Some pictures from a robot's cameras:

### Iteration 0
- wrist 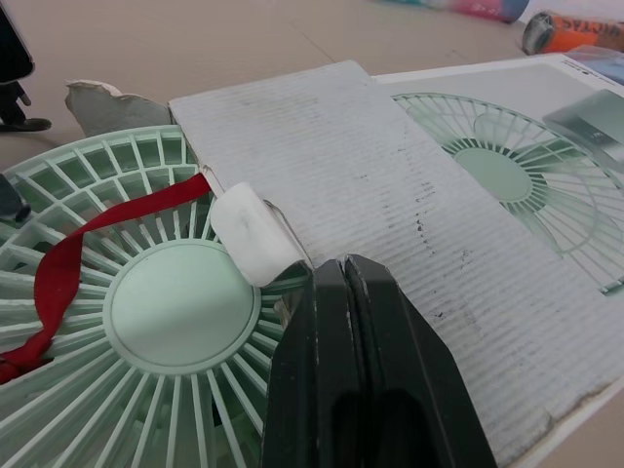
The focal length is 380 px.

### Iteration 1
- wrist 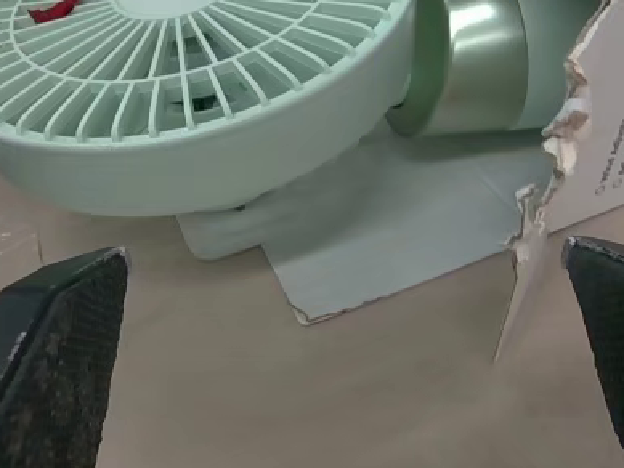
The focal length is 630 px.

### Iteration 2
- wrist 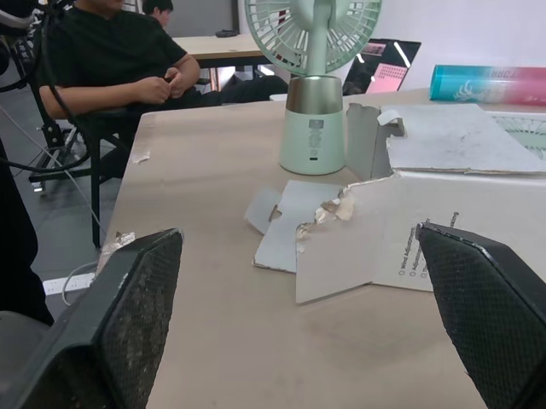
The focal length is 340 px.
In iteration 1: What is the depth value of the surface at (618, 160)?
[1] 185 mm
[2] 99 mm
1
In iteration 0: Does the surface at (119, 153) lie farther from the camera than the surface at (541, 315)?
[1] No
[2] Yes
2
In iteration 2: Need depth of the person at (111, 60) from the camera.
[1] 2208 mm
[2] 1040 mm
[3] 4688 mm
2
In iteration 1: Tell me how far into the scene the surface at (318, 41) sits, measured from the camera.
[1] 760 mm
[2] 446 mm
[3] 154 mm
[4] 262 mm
3
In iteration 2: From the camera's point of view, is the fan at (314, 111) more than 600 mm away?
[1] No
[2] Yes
1
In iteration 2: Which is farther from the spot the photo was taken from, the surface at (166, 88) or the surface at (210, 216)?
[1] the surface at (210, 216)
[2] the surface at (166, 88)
2
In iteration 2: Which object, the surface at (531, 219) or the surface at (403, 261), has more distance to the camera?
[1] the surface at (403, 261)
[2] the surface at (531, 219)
1
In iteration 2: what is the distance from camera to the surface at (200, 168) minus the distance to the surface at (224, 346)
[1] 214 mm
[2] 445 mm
1
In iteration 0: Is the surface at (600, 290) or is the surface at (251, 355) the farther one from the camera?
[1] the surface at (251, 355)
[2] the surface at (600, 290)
2
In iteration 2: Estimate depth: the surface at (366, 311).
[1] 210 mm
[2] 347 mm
1
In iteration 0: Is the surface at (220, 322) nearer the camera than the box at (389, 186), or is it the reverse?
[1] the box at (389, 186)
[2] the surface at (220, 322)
2
